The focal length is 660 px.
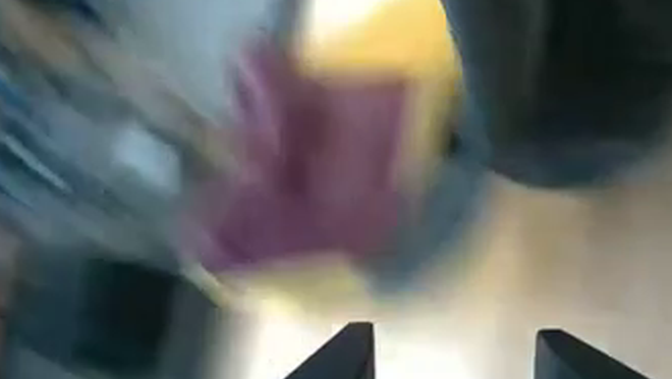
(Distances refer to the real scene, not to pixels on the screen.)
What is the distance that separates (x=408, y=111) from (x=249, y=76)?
0.382 ft

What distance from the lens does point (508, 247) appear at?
36.5 centimetres

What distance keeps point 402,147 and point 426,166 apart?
1.9 cm

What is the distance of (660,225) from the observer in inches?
11.33

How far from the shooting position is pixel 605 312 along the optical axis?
0.298 m

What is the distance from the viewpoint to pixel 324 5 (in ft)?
2.277

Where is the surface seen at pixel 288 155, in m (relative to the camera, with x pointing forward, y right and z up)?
(0.414, -0.028, 0.020)

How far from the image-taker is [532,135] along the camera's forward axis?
0.687 feet

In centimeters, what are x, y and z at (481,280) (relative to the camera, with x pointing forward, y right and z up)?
(37.5, 8.5, -5.3)

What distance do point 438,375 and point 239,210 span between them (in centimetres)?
16.5

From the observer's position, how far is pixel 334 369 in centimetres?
8.6

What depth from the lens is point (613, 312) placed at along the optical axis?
294mm

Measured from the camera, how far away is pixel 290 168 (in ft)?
1.357

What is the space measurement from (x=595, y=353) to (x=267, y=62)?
0.398 meters

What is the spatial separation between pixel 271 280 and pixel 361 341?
364 millimetres

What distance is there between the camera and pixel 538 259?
0.343 metres

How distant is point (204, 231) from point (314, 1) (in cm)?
35.0

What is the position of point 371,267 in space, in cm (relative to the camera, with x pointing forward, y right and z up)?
(40.5, 2.3, -4.9)
